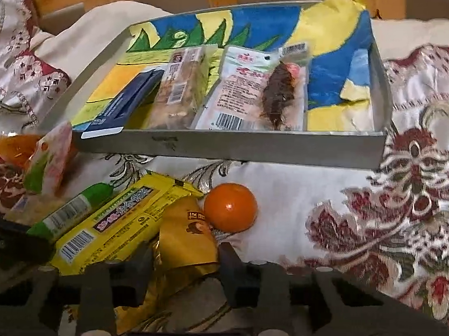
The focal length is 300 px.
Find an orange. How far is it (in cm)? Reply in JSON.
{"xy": [231, 207], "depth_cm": 17.7}
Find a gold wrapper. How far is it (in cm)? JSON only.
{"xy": [186, 243], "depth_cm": 15.5}
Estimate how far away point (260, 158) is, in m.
0.21
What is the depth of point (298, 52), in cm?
26.3
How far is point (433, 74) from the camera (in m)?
0.20
